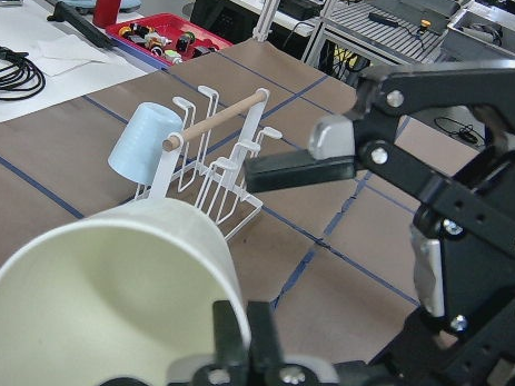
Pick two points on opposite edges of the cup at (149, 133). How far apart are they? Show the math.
True span: about 9.7 cm
Endpoints: (125, 177), (165, 106)
Span in pixels = sqrt((165 - 125)^2 + (177 - 106)^2) = 81 px
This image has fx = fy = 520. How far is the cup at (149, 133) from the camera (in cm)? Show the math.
Depth = focal length * true span / span in pixels = 520 * 9.7 / 81 = 62.3 cm
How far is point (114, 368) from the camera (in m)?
0.19
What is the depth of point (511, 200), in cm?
17.1
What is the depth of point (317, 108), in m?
1.19
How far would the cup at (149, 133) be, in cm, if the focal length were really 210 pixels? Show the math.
Depth = focal length * true span / span in pixels = 210 * 9.7 / 81 = 25.1 cm
